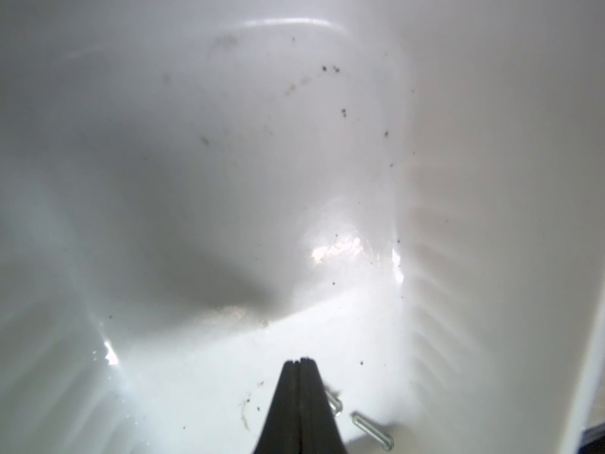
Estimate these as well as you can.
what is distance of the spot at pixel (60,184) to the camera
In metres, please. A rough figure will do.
0.08 m.

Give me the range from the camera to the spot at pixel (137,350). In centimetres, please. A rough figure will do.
11 cm.

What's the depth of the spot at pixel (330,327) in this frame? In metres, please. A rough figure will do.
0.12 m.

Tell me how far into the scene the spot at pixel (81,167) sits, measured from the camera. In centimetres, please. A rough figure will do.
8 cm.

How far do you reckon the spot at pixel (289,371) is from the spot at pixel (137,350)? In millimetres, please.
69 mm.

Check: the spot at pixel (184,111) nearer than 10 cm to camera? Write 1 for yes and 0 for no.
1

